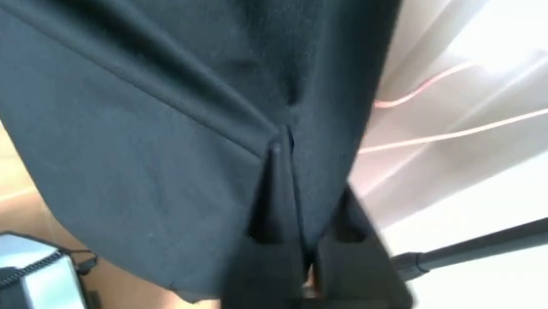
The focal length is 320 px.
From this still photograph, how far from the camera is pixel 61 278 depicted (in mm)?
770

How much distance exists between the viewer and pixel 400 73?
643 millimetres

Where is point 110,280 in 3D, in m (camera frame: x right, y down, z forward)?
(-0.532, 0.410, 1.005)

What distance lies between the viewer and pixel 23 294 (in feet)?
2.424

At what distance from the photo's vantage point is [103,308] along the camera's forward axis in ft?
3.146

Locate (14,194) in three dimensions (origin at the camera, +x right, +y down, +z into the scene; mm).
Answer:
(-880, 134, 1038)

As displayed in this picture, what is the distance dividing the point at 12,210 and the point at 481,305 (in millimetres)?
1366

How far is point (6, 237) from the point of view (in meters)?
0.801

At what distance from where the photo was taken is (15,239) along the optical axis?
803 millimetres

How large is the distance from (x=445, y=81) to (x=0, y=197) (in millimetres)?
1340

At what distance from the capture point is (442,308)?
2.492 feet

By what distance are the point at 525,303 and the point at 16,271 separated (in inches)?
44.16

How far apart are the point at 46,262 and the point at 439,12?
1.034 metres

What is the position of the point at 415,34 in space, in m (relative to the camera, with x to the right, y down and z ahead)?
(0.260, -0.220, 0.579)

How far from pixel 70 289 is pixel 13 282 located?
0.136m

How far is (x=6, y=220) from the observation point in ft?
3.285

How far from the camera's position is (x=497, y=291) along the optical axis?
61.0 cm
